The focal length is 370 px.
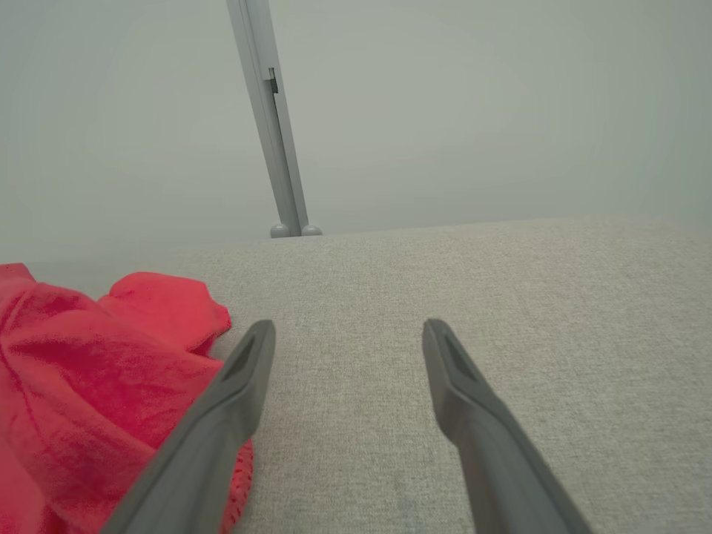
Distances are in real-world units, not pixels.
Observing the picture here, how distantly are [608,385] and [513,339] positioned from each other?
54mm

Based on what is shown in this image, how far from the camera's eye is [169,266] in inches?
14.27

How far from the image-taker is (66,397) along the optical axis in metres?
0.097

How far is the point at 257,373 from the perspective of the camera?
0.086 metres

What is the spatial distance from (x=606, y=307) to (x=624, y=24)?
49.9 cm

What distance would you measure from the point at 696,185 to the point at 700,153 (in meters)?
0.059

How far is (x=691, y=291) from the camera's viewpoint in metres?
0.262

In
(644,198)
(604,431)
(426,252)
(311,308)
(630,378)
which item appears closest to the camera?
(604,431)

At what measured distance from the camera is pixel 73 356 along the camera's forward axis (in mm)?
110

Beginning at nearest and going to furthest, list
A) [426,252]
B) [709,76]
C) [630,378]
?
[630,378], [426,252], [709,76]

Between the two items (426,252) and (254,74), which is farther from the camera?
(254,74)

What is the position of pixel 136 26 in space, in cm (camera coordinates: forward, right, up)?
(55.8, -33.3, 36.5)

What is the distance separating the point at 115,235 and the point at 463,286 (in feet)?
2.492

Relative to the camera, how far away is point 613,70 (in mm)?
557

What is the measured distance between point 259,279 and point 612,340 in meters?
0.260

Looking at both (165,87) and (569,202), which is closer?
(165,87)

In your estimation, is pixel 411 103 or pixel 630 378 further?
pixel 411 103

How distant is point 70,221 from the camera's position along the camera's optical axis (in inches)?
29.03

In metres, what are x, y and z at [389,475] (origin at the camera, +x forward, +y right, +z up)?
(0.160, 0.015, -0.095)

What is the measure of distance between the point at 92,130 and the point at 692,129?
1.000m

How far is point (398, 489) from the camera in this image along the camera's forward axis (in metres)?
0.154

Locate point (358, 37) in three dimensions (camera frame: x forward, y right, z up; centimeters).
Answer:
(55.0, 0.3, 32.9)

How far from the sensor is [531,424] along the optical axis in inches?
6.99
